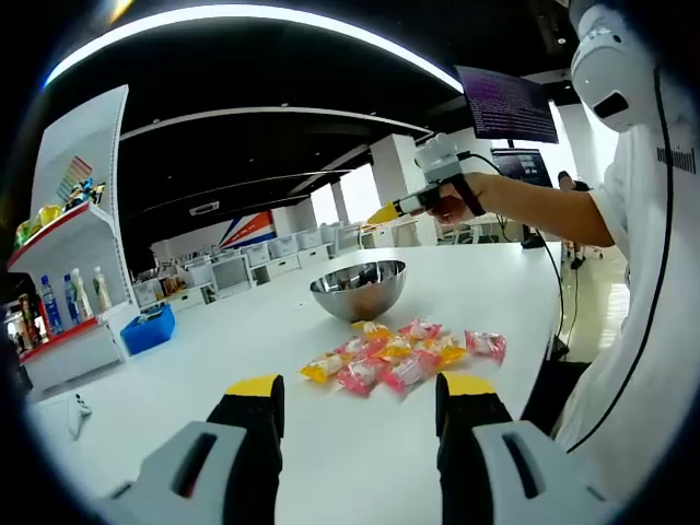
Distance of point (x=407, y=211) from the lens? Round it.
0.4 m
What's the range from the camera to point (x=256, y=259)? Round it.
2.3 m
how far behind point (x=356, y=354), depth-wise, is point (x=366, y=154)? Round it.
4.6 m
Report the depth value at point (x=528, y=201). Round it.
0.3 m
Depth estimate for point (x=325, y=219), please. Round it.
5.8 m
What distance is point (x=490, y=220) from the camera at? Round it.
2.1 m
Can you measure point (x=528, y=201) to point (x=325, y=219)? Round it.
5.7 m
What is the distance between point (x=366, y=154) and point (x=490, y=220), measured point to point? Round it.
3.7 m
